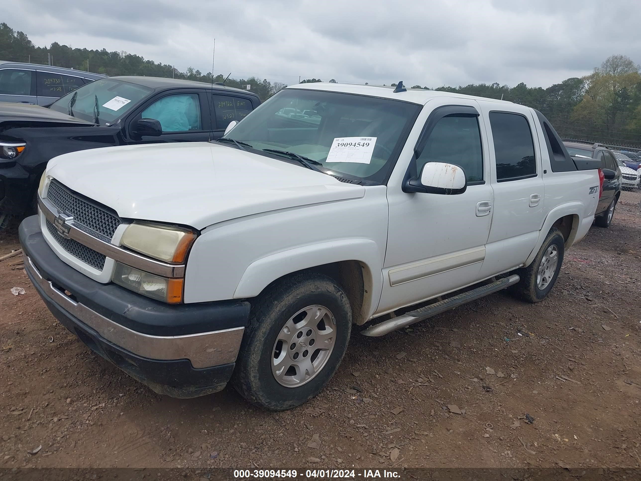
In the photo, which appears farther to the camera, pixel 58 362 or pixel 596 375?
pixel 596 375

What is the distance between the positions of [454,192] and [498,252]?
1248 mm

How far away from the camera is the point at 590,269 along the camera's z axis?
707cm

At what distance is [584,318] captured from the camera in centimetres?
513

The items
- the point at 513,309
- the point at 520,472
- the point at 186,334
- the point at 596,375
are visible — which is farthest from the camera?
the point at 513,309

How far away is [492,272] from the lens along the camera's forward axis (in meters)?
4.29

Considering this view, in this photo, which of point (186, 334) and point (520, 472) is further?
point (520, 472)

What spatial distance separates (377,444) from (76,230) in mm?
1962

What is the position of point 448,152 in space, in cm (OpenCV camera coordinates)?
(91, -62, 363)

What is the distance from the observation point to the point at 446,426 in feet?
10.1

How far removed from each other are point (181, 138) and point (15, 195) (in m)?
1.81

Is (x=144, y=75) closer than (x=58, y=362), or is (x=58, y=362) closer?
(x=58, y=362)

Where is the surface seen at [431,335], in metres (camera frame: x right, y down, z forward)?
(0.93, 0.80, 4.30)

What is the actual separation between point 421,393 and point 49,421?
2.21 metres

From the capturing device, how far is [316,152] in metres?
3.42

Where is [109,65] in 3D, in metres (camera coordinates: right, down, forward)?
(-7.82, -6.48, 19.03)

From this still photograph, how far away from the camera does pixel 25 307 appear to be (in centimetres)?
383

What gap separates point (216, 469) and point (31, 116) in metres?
4.06

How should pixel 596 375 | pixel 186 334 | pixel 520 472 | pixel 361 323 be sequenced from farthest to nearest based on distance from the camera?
pixel 596 375 > pixel 361 323 > pixel 520 472 > pixel 186 334

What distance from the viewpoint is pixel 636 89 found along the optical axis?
5028 cm

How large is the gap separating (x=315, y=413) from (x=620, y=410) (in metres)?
2.16

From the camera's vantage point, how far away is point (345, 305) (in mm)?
3020

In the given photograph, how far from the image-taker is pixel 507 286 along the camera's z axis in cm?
466
